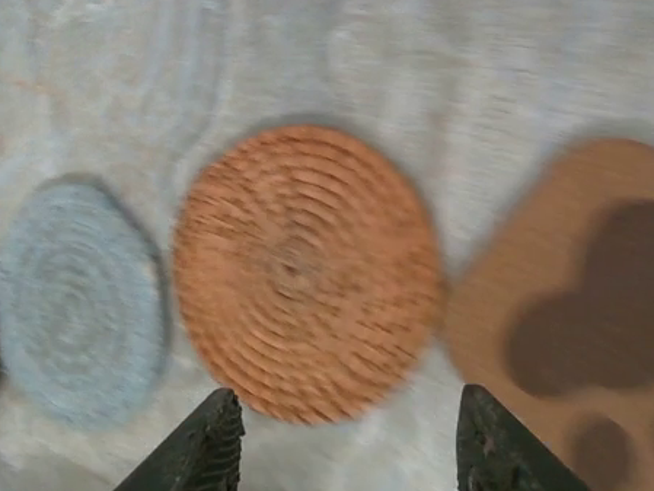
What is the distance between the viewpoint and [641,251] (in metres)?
0.159

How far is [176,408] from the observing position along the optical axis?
0.242 metres

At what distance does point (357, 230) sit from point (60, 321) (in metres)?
0.149

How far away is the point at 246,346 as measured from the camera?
21.8cm

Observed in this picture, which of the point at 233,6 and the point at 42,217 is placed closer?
the point at 233,6

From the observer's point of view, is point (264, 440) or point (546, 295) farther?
point (264, 440)

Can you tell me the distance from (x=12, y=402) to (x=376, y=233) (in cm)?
21.1

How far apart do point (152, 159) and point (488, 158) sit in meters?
0.136

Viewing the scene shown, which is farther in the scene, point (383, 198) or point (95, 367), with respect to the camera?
point (95, 367)

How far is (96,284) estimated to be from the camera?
0.247 m

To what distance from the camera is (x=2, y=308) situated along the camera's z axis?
273mm

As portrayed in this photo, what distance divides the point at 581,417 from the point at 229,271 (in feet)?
0.423

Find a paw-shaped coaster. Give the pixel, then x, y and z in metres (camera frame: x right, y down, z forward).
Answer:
[637,325], at (0.088, 0.023, 0.161)

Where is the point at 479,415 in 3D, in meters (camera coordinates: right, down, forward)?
(0.023, 0.026, 0.087)

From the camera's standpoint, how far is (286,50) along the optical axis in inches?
8.08

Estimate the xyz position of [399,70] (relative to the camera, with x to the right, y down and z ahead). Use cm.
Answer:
(2.5, -5.9, 18.8)

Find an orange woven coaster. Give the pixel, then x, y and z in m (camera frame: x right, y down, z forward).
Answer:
[305,271], at (-0.008, 0.009, 0.205)

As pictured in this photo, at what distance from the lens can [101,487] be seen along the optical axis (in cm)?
26.5

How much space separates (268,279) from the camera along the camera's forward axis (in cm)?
21.2
